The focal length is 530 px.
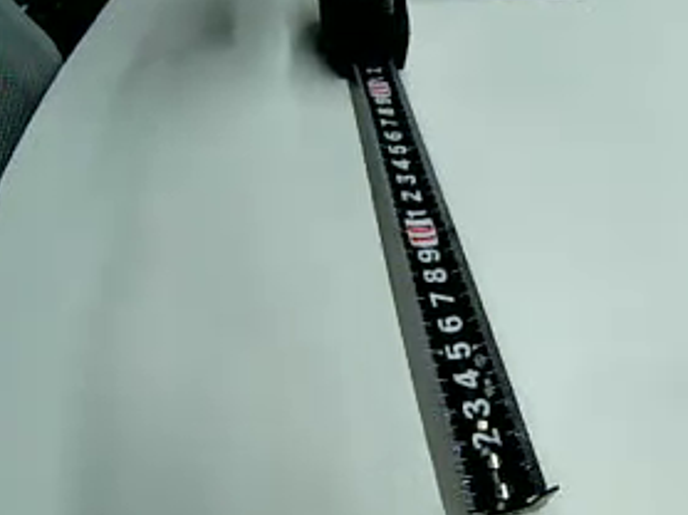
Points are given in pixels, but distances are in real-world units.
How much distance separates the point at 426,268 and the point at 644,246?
0.091 meters

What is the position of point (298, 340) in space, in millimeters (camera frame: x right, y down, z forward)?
(-16, 29, 182)

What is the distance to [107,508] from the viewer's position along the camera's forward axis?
0.153 meters

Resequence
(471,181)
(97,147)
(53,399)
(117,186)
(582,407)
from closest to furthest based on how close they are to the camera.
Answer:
(582,407) < (53,399) < (471,181) < (117,186) < (97,147)

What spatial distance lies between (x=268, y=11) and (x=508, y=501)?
1.159ft

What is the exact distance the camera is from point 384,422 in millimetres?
159

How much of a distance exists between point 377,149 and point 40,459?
188 mm

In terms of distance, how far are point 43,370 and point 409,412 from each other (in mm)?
152

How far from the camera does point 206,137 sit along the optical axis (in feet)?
0.866

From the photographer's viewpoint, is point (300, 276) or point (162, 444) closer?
point (162, 444)

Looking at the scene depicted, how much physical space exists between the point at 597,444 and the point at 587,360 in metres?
0.030

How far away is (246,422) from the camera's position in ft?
0.544

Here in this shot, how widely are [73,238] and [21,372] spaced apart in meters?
0.071

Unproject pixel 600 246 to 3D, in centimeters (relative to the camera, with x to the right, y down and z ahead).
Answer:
(9.9, -0.6, 18.8)

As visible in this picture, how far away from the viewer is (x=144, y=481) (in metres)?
0.158

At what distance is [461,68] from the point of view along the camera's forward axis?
0.273 meters

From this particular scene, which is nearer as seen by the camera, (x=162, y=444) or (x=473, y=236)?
(x=162, y=444)

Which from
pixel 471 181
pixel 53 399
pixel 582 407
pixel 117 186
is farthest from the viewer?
pixel 117 186

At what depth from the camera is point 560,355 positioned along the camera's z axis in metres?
0.163

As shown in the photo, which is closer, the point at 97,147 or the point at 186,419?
the point at 186,419

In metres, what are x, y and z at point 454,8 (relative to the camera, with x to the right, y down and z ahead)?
(0.067, -0.170, 0.323)

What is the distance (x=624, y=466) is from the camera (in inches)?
5.35

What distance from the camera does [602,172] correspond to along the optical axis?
0.696ft
